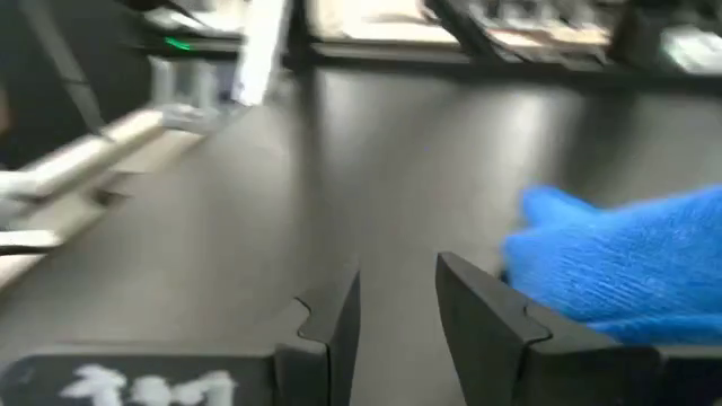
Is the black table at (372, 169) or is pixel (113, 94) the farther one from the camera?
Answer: pixel (113, 94)
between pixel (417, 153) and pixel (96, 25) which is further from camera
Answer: pixel (96, 25)
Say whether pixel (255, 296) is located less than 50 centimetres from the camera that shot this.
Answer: yes
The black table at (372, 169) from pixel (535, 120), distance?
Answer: 15.3 centimetres
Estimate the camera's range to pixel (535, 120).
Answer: 31.2 centimetres
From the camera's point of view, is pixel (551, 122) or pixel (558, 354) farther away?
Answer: pixel (551, 122)
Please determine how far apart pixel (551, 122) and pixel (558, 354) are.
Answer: 30.1 centimetres
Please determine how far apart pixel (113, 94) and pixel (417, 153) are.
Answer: 231.0 centimetres
